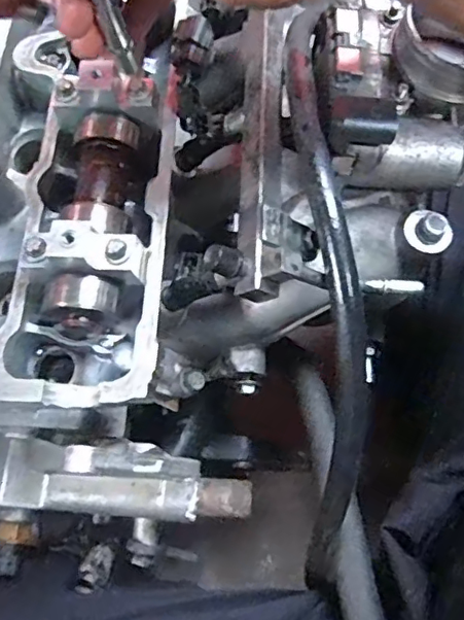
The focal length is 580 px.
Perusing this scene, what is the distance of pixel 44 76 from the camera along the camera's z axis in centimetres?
33.8

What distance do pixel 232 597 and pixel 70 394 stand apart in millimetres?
191

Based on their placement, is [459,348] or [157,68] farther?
[459,348]

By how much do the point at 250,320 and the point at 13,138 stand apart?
0.195 metres

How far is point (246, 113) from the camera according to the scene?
0.314 meters

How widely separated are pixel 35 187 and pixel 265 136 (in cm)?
12.8

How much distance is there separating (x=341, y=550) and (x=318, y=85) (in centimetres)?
29.3

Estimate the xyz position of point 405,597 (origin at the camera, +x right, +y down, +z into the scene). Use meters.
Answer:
(0.107, 0.177, 0.376)

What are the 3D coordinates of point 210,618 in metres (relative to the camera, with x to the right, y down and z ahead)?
(-0.013, 0.187, 0.372)

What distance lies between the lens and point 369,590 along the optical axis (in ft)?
1.260

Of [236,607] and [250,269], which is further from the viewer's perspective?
[236,607]

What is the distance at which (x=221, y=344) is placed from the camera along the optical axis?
34.6 centimetres

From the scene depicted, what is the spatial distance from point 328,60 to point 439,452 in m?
0.271

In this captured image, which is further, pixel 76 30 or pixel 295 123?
pixel 295 123

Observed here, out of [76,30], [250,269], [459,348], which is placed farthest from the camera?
[459,348]

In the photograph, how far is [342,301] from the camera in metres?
0.281

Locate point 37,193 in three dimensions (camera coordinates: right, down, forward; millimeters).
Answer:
(-106, -64, 309)

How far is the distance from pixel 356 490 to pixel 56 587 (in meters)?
0.201

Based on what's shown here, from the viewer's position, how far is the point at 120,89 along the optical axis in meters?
0.295

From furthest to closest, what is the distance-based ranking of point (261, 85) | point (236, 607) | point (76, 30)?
point (236, 607) → point (261, 85) → point (76, 30)

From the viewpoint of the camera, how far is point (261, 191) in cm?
28.7

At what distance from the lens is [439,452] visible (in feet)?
1.347

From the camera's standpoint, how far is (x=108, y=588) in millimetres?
362
